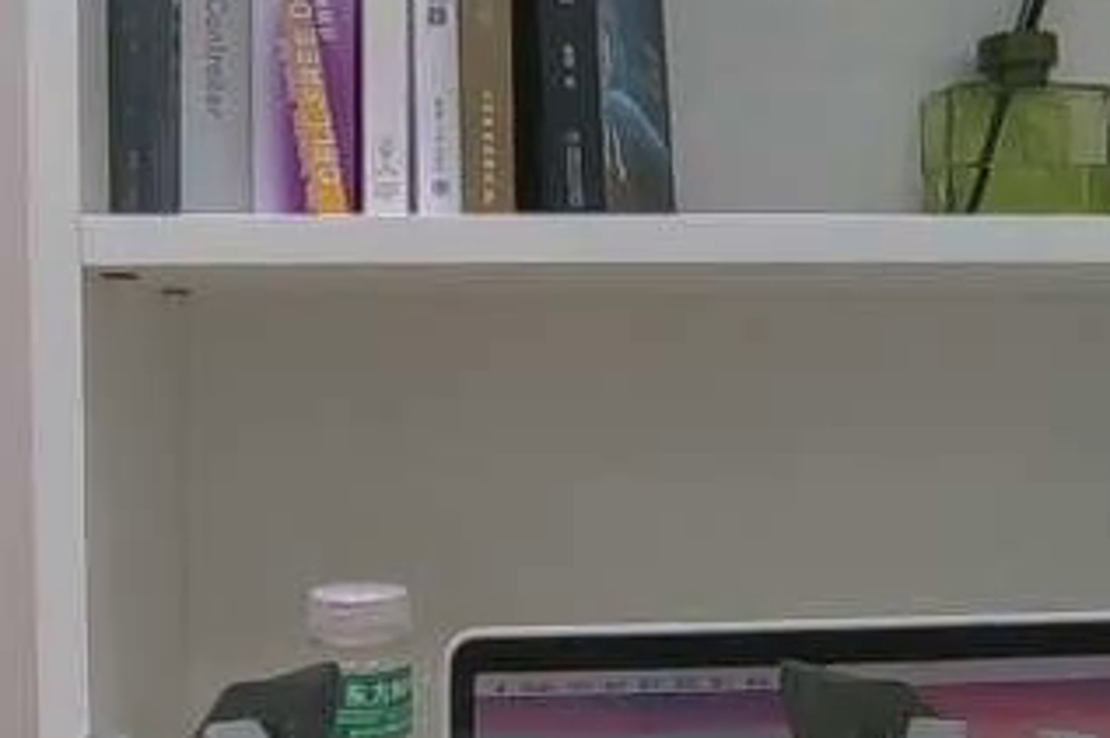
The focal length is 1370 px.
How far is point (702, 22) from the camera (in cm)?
71.5
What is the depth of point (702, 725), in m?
0.402
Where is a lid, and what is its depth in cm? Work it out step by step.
Pixel: (355, 613)
Edges: (309, 615), (411, 615)
Size in pixels = 411 − 309 = 102 px
Physical size ≈ 3.8 cm
Depth = focal length × physical size / size in pixels = 1370 × 3.8 / 102 = 51.0 cm
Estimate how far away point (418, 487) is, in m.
0.711
